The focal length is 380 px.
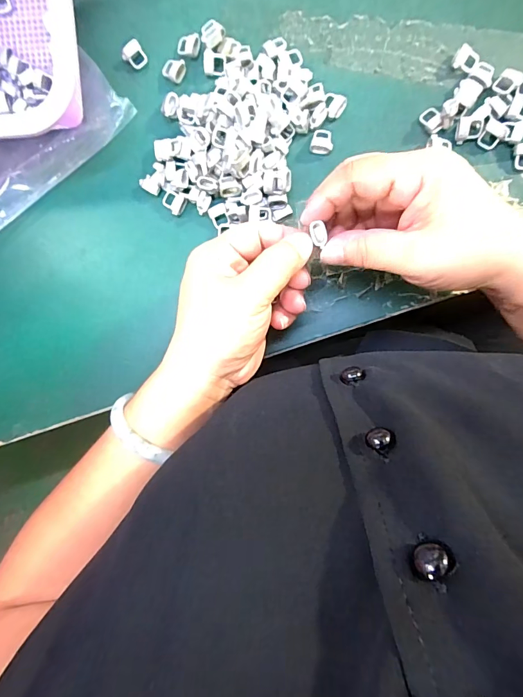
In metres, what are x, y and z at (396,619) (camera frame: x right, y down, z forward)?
(0.036, 0.072, 0.100)

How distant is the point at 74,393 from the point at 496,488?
11.58 inches

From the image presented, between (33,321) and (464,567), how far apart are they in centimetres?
32.8

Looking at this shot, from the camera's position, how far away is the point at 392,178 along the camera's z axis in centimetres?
19.1

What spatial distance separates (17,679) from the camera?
143mm

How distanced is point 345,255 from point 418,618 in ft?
0.572

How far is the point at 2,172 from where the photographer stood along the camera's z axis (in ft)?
1.014

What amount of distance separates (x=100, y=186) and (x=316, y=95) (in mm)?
178

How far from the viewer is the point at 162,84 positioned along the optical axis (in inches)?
11.60

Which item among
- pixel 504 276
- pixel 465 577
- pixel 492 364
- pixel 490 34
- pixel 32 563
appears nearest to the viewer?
pixel 465 577

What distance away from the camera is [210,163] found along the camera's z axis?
275 millimetres

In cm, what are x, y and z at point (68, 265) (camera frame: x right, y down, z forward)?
(-15.6, -6.7, 30.5)

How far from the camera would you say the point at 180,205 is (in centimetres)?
29.0

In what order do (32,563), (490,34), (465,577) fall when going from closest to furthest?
(465,577) → (32,563) → (490,34)

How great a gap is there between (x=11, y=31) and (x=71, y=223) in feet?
0.483

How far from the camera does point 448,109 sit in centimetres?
26.0

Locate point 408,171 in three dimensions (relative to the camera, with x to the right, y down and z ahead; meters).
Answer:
(0.073, -0.088, 0.189)

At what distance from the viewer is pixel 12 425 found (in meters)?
0.313

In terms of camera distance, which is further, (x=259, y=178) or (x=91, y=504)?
(x=259, y=178)

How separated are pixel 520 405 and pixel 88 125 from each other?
344 mm

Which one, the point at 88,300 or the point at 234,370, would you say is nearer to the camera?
the point at 234,370

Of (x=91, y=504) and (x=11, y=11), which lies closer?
(x=91, y=504)

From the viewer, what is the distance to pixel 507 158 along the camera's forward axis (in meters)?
0.265
